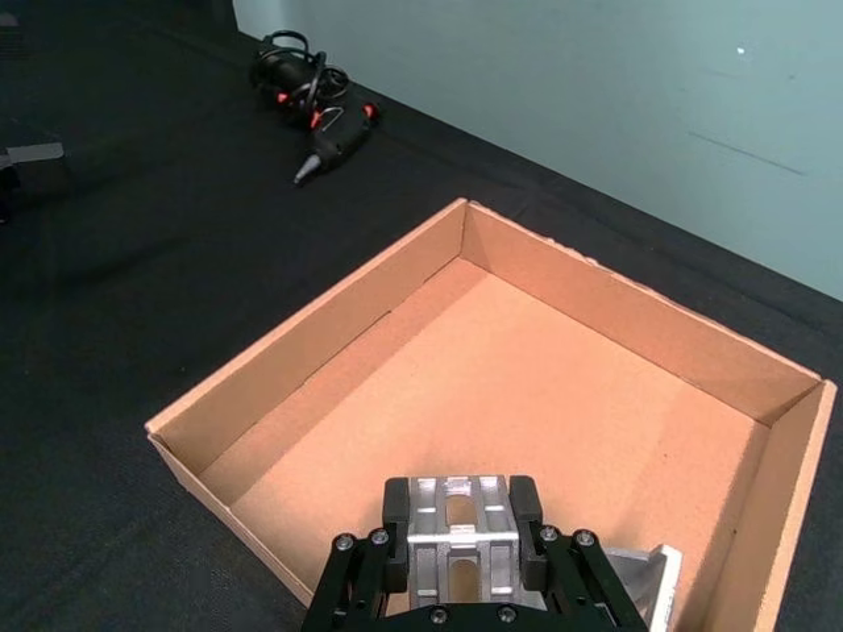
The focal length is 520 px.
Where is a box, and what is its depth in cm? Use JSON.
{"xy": [481, 349], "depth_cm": 27.1}
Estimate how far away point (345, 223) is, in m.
0.340
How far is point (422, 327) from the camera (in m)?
0.279
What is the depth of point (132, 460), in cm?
21.9
